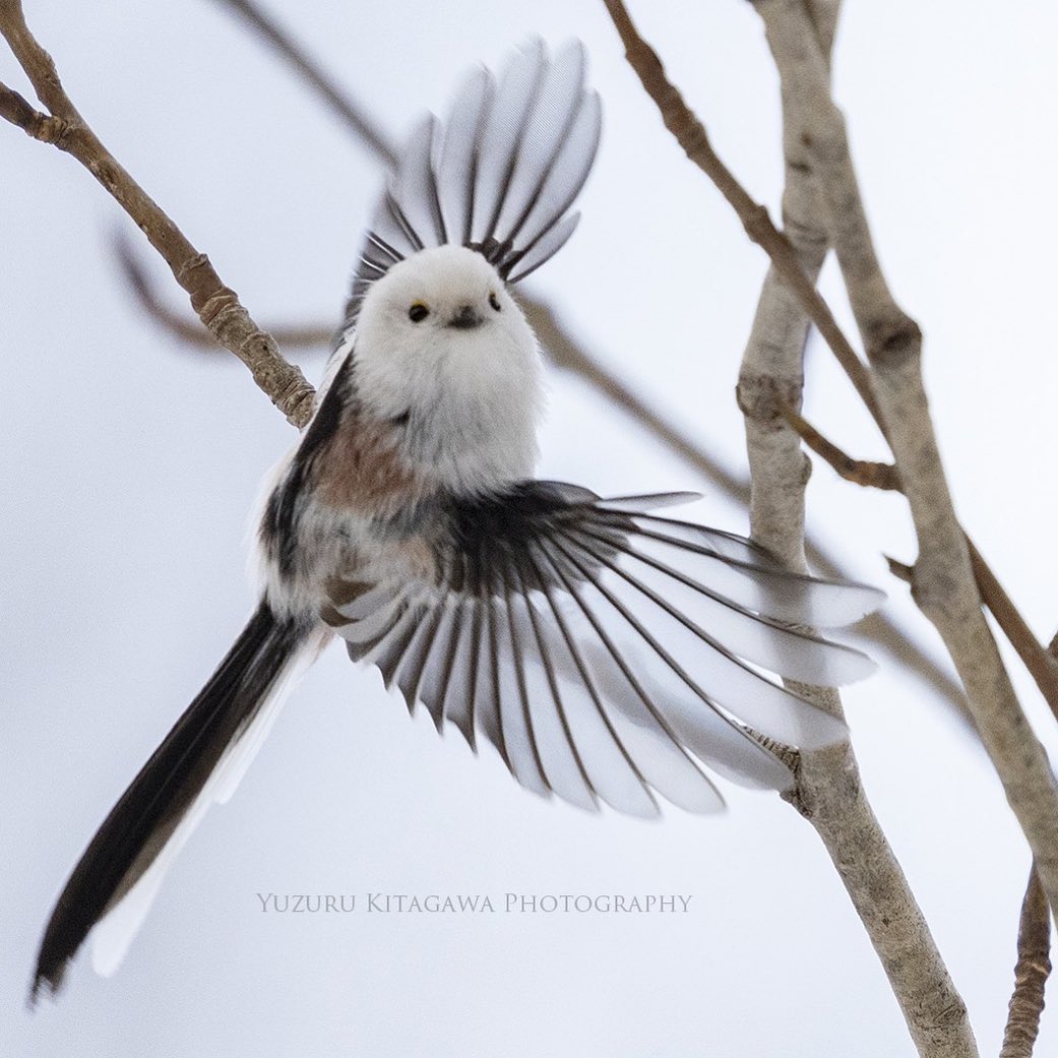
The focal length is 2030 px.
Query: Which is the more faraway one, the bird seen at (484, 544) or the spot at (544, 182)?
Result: The spot at (544, 182)
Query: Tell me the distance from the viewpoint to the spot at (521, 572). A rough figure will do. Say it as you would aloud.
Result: Thirty-two centimetres
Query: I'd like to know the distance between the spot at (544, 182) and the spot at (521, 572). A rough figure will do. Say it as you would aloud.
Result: Nine centimetres
